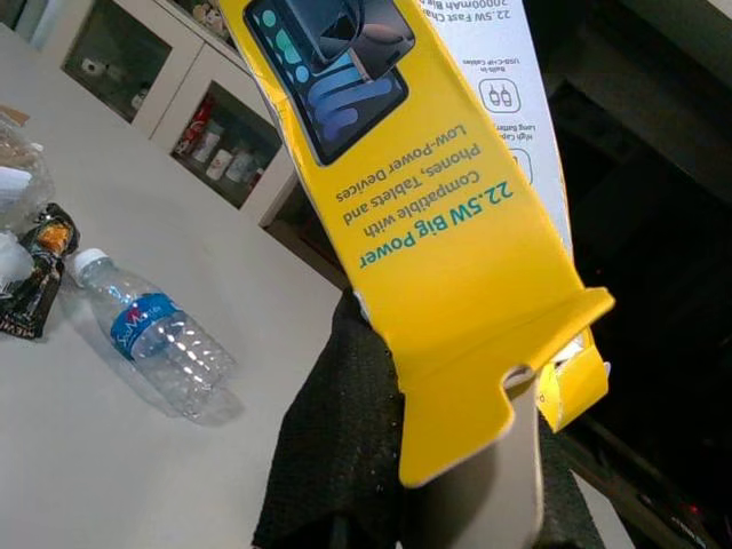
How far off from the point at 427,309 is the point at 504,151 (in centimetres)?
3.2

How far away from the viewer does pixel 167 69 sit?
1.11 metres

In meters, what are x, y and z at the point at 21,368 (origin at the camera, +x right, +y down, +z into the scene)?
(-0.210, 0.061, 0.278)

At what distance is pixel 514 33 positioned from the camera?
129mm

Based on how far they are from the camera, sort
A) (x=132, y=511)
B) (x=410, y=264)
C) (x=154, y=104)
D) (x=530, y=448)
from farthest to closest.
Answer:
1. (x=154, y=104)
2. (x=132, y=511)
3. (x=410, y=264)
4. (x=530, y=448)

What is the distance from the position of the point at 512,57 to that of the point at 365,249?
0.261 feet

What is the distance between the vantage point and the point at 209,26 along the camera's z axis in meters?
1.31

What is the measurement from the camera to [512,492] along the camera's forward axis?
0.06m

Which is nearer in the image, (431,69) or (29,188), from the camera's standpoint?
(431,69)

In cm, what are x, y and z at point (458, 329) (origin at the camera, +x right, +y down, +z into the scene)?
(1.6, 1.1, 7.9)

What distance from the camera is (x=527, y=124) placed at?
4.93 inches

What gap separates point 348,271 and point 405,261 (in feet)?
0.04

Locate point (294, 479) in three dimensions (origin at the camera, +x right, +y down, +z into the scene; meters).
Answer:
(-0.009, 0.028, 0.061)

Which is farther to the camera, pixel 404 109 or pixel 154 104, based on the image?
pixel 154 104

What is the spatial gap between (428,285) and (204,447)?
29.4 cm

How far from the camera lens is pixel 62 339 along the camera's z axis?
316 millimetres

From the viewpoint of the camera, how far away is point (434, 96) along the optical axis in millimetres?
89

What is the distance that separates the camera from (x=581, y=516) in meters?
0.06

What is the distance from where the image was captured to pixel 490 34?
128 millimetres

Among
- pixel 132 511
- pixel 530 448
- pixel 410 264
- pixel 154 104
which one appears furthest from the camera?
pixel 154 104

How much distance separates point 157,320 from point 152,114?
0.98 meters

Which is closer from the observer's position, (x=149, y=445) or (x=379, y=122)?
(x=379, y=122)

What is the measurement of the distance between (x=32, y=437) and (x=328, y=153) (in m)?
0.26
